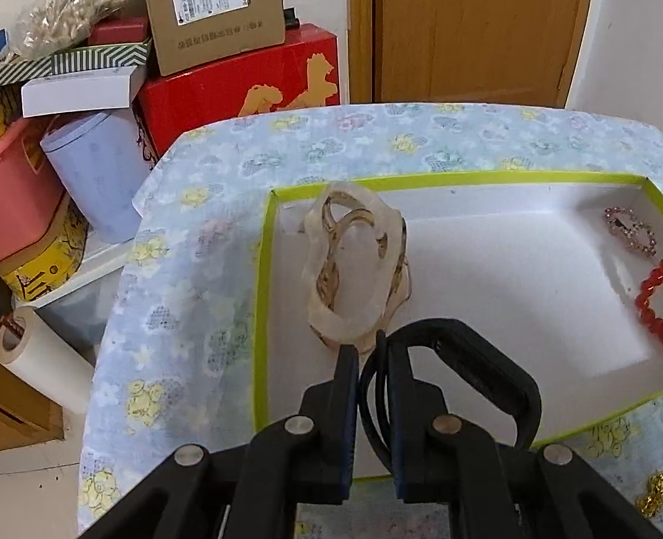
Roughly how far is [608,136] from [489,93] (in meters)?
0.828

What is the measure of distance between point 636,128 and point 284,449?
0.499m

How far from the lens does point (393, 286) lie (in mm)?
158

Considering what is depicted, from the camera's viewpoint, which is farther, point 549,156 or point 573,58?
point 573,58

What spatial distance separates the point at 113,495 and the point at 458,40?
3.576 feet

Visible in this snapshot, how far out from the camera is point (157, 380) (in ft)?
0.536

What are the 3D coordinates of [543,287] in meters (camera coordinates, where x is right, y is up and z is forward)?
(0.118, -0.011, 0.177)

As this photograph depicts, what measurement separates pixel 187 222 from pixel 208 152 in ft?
0.296

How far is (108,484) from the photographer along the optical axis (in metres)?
0.127

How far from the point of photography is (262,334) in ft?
0.478

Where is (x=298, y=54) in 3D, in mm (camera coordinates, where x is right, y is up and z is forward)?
(-72, 407, 597)

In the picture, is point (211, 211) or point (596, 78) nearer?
point (211, 211)

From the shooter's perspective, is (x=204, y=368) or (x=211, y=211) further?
(x=211, y=211)

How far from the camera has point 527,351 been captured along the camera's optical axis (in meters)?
0.155

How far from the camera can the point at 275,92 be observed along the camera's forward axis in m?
0.641

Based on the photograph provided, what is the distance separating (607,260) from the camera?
0.183 metres

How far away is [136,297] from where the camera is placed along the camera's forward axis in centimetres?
19.9

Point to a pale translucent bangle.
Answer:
[355,269]

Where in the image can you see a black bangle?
(484,374)
